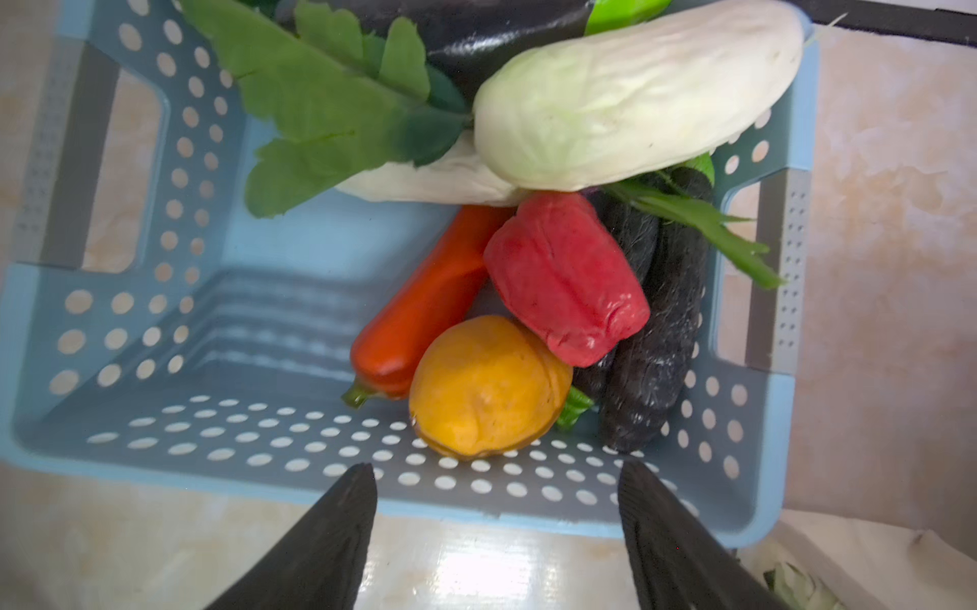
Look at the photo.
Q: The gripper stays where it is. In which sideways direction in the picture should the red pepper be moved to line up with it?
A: left
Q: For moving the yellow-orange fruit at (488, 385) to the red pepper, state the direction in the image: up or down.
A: up
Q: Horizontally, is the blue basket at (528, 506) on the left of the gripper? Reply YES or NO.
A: NO
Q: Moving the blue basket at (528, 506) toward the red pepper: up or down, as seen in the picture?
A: up
